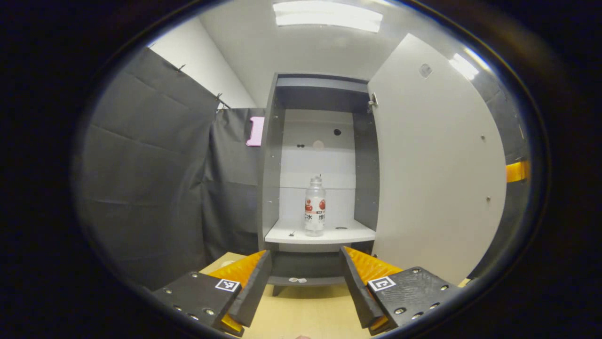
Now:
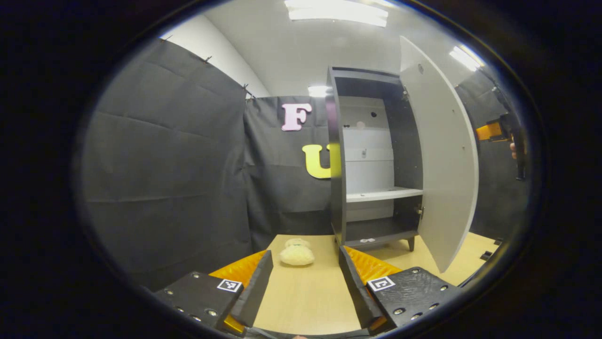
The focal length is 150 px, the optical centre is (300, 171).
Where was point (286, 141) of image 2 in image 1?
[248, 158]
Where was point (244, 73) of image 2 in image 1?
[227, 81]
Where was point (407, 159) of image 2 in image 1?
[367, 191]
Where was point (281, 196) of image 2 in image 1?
[235, 215]
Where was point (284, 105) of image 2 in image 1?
[252, 118]
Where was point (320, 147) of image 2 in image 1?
hidden
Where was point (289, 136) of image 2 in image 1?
[251, 152]
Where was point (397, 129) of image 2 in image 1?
[363, 151]
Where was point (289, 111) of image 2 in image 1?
[256, 124]
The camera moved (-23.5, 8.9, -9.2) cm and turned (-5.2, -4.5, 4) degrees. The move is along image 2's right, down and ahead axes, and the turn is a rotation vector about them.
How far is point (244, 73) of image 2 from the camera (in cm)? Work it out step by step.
In image 1: (227, 81)
Lens distortion: too large to triangulate
Depth by eye ≈ 201.9 cm
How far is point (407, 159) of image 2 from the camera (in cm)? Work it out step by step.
In image 1: (367, 191)
Lens distortion: too large to triangulate
Depth by eye ≈ 64.4 cm
